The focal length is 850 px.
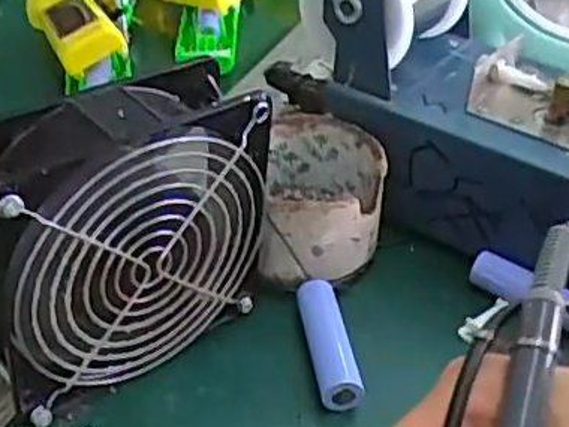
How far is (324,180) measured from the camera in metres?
0.459

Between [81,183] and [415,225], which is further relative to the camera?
[415,225]

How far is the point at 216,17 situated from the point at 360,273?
0.840 feet

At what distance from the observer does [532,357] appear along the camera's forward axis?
0.256 metres

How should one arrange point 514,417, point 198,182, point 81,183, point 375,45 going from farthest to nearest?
point 375,45
point 198,182
point 81,183
point 514,417

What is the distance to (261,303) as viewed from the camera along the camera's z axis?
0.399 m

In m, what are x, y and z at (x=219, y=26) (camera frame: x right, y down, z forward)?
(-0.046, -0.132, 0.597)

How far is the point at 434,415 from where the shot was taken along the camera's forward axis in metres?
0.263

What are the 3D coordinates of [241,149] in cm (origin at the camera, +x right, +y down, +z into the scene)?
(-1.6, -2.5, 32.7)

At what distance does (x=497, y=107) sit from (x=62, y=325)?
24.9cm

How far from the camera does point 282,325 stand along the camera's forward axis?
39.2 cm

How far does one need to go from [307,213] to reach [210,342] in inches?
2.86

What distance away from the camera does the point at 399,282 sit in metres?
0.427

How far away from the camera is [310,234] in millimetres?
390

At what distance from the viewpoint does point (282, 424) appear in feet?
1.152

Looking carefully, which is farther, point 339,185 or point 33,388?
point 339,185

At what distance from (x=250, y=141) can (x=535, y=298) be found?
0.125 metres

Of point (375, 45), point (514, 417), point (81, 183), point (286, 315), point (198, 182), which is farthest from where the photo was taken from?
point (375, 45)

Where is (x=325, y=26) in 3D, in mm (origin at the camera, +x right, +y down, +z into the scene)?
(21, -93, 423)

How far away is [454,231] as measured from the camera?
436 millimetres

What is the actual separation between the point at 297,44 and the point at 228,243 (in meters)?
0.286

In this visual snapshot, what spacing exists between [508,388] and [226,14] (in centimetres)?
43.1

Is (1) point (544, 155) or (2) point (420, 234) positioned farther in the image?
(2) point (420, 234)
